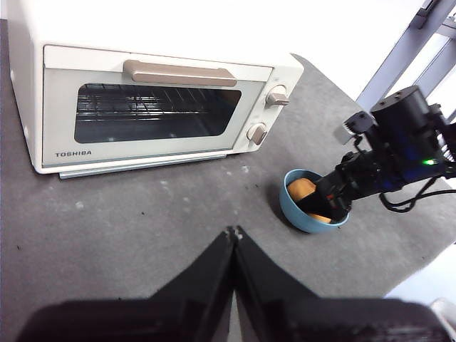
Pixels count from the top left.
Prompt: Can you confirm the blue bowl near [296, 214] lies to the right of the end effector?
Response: yes

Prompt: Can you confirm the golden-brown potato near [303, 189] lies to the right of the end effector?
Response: yes

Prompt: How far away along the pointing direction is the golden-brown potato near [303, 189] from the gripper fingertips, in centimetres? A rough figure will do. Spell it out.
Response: thirty-eight centimetres

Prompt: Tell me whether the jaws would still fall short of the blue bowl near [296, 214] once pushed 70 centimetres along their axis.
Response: no

